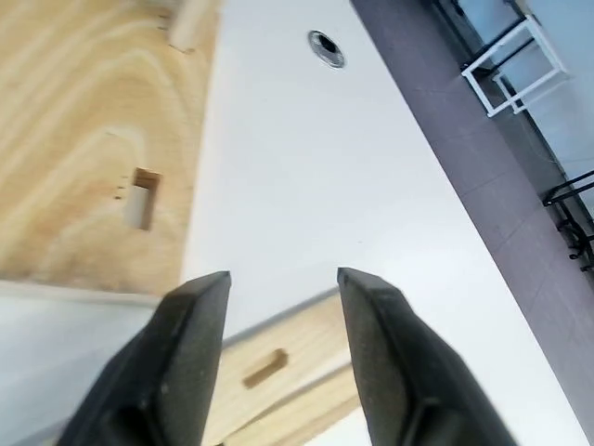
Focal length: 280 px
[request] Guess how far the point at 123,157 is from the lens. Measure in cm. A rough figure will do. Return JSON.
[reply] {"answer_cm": 16}
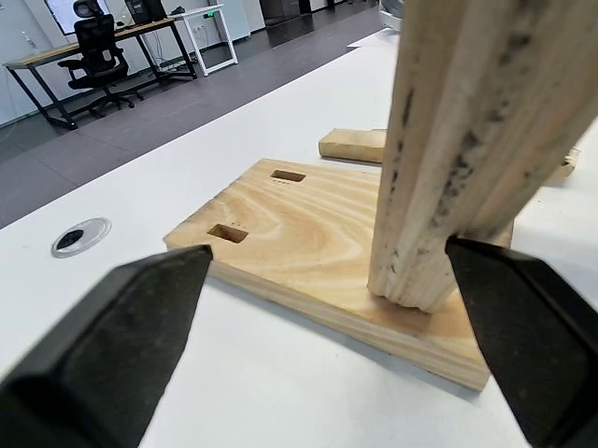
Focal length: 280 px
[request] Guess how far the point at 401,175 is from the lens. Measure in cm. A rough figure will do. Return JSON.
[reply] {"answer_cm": 9}
